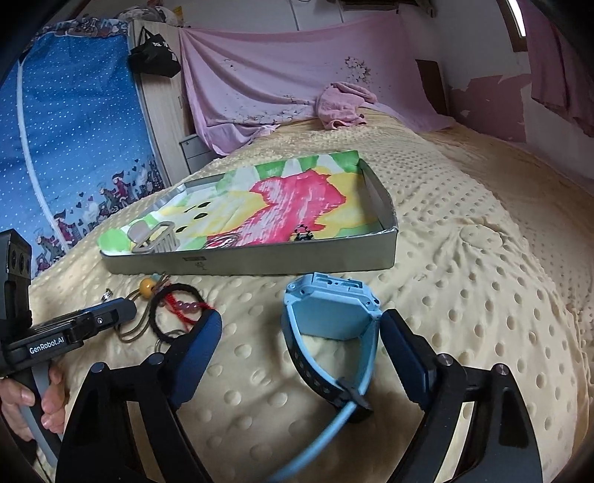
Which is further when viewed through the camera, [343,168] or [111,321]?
[343,168]

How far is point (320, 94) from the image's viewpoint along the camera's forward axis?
118.5cm

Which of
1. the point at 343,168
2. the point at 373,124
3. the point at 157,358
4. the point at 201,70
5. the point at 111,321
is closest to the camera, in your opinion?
the point at 157,358

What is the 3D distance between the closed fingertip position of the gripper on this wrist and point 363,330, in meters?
0.037

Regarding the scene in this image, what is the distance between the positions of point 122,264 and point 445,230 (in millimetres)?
359

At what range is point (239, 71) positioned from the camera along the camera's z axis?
3.970ft

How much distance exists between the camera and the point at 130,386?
0.162 feet

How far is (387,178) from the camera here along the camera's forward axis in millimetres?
336

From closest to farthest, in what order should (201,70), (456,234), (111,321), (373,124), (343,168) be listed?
1. (111,321)
2. (456,234)
3. (343,168)
4. (373,124)
5. (201,70)

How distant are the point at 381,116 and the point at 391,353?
1.217 metres

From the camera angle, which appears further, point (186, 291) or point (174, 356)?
point (186, 291)

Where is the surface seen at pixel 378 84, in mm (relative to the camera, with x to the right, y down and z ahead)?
(550, -1140, 1193)

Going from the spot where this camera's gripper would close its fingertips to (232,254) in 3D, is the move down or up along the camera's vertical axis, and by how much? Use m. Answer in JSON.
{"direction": "up", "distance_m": 0.033}

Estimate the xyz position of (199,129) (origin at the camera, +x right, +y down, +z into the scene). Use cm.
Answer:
(-64.3, -78.3, 122.2)

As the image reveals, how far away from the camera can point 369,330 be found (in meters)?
0.111

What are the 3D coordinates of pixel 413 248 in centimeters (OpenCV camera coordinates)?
(10.1, -0.2, 18.5)

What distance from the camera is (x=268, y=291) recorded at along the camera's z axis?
165 mm

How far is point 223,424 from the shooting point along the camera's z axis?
0.296 ft

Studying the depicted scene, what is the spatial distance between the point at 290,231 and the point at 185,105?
1.642m

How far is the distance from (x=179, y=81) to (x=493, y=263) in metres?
1.908

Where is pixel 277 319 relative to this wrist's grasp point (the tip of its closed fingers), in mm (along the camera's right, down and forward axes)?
(-15, 8, 13)

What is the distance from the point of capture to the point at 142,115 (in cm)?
88.6

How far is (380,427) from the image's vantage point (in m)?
0.077

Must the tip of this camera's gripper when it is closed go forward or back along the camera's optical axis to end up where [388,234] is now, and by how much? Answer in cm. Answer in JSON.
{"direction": "forward", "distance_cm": 2.1}

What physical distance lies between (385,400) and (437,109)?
1.792 meters

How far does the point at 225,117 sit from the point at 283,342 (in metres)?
1.455

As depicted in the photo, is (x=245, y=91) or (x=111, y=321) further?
(x=245, y=91)
